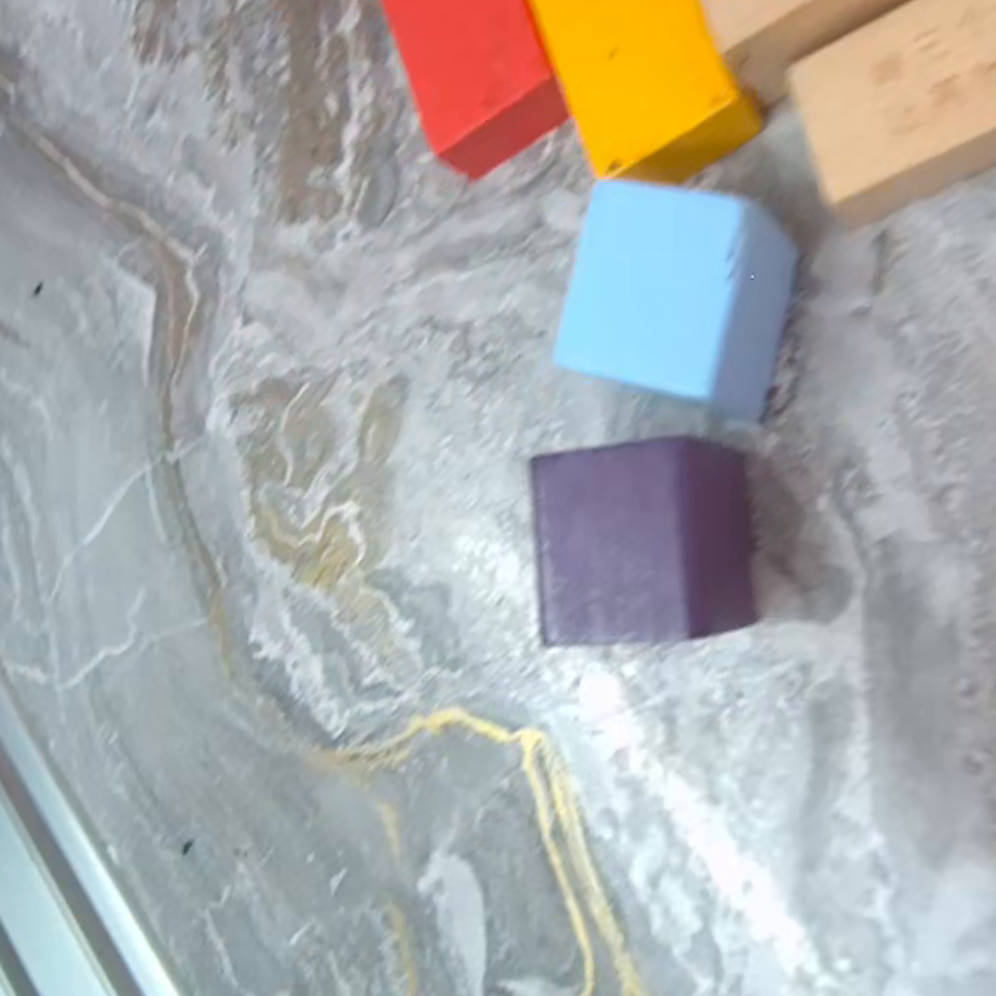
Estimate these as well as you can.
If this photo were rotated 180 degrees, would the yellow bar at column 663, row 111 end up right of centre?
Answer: no
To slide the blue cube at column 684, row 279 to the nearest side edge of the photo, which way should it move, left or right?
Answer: right
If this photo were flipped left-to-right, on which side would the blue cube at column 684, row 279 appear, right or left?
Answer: left
